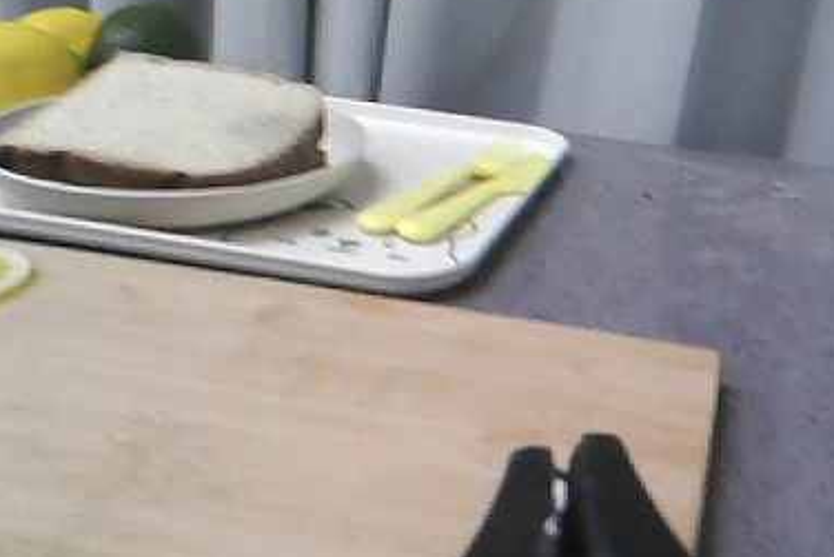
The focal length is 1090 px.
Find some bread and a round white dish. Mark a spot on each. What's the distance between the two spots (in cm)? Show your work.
Bread: at (147, 118), depth ≈ 54.7 cm
Round white dish: at (151, 207), depth ≈ 50.4 cm
Difference in the image plane ≈ 4.8 cm
Depth difference = 54.7 - 50.4 = 4.3 cm
Total distance = √(difference in the image plane² + depth difference²) = √(4.8² + 4.3²) = 6.4 cm
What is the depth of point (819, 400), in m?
0.429
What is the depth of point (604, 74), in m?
0.800
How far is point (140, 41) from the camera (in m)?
0.691
